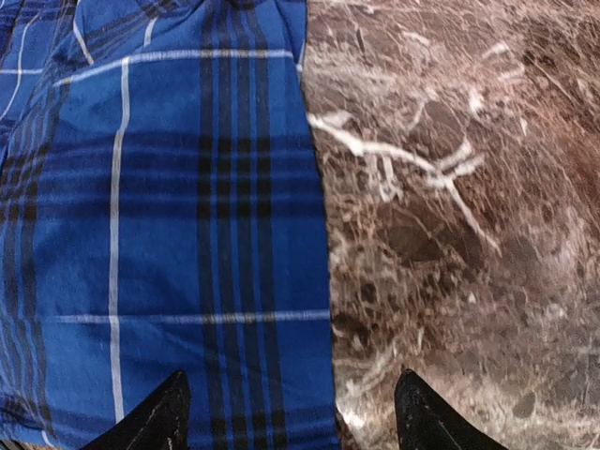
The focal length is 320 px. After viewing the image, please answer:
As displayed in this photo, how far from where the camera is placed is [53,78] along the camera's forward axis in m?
0.135

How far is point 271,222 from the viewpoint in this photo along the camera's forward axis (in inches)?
5.59

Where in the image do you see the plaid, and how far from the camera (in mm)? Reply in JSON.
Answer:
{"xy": [169, 234], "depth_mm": 129}

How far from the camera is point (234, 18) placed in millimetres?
148

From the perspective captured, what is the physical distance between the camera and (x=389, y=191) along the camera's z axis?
0.144 m

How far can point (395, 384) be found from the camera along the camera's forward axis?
0.138 metres

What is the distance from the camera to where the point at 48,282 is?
0.103 meters

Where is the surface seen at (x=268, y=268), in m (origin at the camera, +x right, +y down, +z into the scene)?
(-0.010, 0.019, 0.140)

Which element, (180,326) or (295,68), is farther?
(295,68)

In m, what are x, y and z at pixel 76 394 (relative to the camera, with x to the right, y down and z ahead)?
(-0.086, 0.067, 0.096)

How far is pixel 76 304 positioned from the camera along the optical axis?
105 millimetres

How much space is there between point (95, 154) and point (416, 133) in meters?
0.149

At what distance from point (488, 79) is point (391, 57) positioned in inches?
2.19

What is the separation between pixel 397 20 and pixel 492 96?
6.7 centimetres

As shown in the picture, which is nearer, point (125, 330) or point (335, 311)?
point (125, 330)

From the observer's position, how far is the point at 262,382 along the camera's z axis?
0.128 metres

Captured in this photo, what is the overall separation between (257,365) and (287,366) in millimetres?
14
